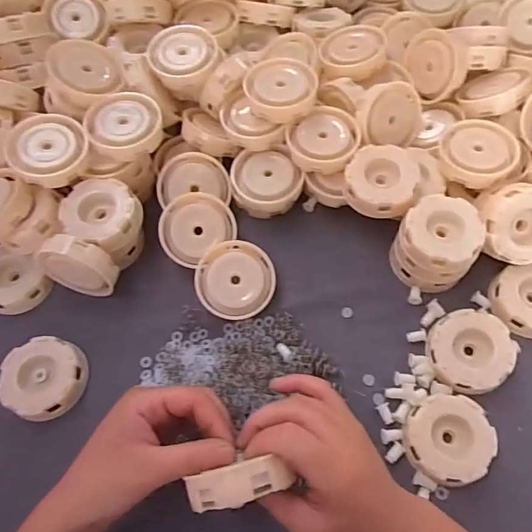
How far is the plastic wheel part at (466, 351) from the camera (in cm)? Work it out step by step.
Endpoints: (425, 351), (519, 351)
Physical span ≈ 7.8 cm
Span in pixels = 519 - 425 = 94 px
Focal length ≈ 460 px
Distance from the camera = focal length * physical span / span in pixels = 460 * 7.8 / 94 = 38.2 cm
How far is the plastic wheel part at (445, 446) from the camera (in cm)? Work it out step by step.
Endpoints: (402, 440), (497, 440)
Physical span ≈ 7.3 cm
Span in pixels = 497 - 402 = 95 px
Distance from the camera = focal length * physical span / span in pixels = 460 * 7.3 / 95 = 35.3 cm
